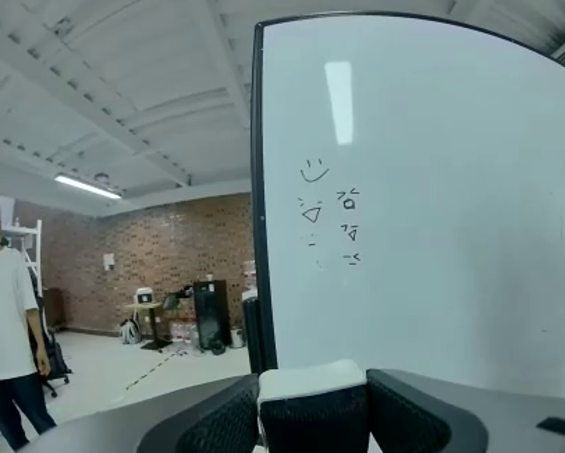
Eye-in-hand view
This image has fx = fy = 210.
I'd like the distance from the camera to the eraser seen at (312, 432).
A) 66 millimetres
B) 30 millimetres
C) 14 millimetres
A)
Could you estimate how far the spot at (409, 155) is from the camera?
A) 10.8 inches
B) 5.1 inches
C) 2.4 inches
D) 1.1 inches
A)
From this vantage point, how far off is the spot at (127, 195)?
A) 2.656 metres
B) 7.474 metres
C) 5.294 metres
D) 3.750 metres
D)
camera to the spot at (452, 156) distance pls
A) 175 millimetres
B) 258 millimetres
B)
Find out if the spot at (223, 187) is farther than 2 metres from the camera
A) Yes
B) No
A)
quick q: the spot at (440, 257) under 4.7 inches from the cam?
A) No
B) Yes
A)
